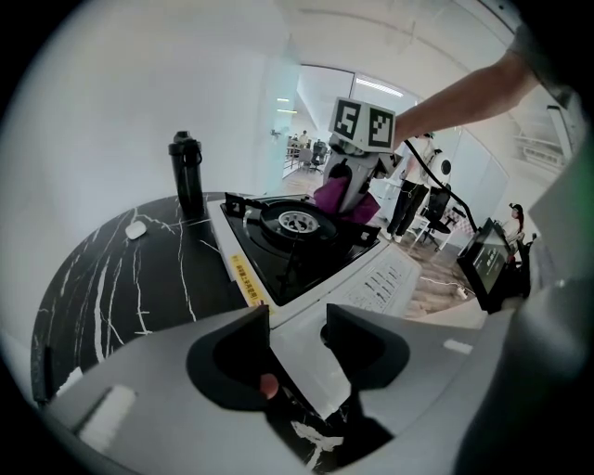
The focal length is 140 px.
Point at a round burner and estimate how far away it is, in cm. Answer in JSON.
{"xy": [295, 222], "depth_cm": 24.1}
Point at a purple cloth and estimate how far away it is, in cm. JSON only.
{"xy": [329, 195], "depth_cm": 22.7}
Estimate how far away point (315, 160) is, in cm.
328.2
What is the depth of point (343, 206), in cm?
23.4
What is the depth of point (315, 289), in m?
0.132
